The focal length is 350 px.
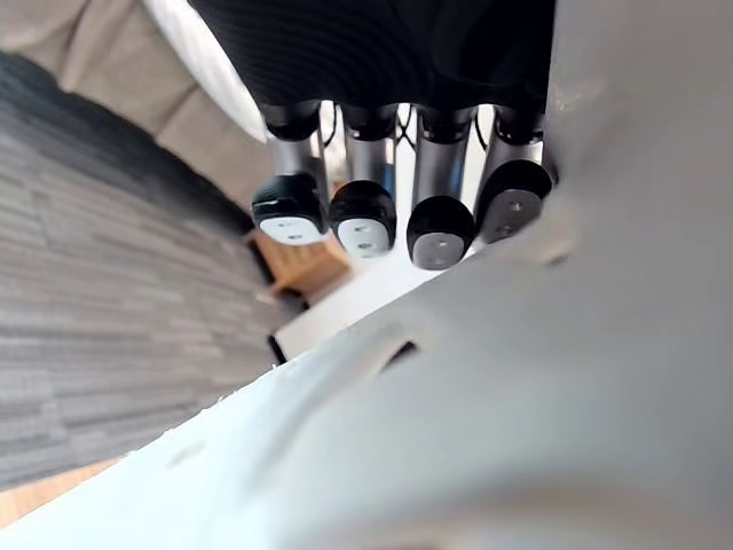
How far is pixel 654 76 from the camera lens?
0.153 feet

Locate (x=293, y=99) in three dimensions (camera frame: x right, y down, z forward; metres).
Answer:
(-0.019, -0.043, 0.080)

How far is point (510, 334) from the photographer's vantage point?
0.048 m

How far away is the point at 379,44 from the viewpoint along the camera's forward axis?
1.85 inches

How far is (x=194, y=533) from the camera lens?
6.1cm

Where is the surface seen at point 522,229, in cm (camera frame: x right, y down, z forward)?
(2.8, -1.1, 6.7)

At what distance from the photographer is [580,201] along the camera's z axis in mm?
60

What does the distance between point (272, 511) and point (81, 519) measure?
0.089m

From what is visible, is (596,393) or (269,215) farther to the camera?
(269,215)

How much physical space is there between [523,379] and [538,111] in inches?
2.15

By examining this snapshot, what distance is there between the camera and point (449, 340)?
5.1 cm

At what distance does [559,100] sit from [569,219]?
0.070ft

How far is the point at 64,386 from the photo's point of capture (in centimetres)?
79.3

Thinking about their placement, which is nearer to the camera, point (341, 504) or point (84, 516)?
point (341, 504)

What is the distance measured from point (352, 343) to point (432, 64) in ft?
0.150

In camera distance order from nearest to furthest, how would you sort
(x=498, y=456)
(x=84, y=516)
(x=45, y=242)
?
(x=498, y=456)
(x=84, y=516)
(x=45, y=242)

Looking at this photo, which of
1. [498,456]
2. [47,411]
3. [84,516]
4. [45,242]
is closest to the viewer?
[498,456]

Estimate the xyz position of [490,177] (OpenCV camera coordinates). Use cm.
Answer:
(2.6, -2.5, 7.9)

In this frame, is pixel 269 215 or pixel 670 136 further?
pixel 269 215

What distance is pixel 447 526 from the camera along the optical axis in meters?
0.036

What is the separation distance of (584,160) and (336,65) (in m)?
0.044

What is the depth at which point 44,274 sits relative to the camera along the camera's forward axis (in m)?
0.905
